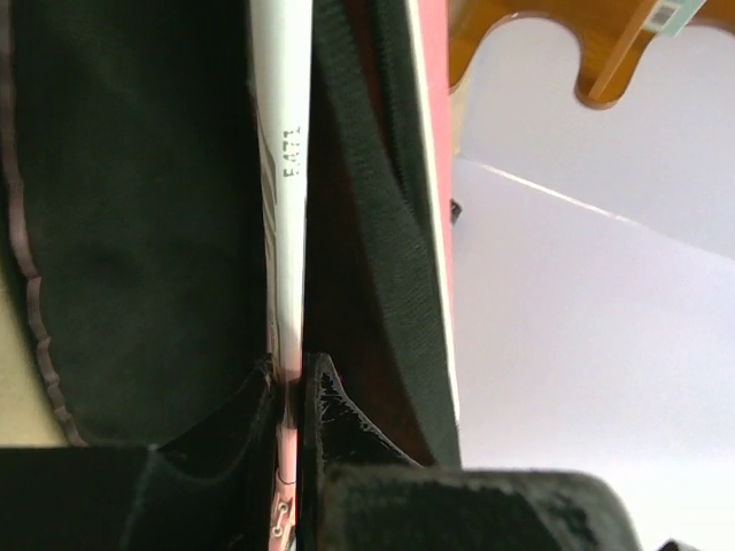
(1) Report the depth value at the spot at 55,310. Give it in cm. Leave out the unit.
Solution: 16.3
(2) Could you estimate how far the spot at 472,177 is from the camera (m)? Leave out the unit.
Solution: 0.983
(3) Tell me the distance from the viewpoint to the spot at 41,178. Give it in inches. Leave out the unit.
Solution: 5.4
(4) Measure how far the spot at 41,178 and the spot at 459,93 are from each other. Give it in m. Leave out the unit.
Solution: 0.679
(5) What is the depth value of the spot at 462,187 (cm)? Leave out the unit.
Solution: 98.0
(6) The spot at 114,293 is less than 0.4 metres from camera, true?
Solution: Yes.
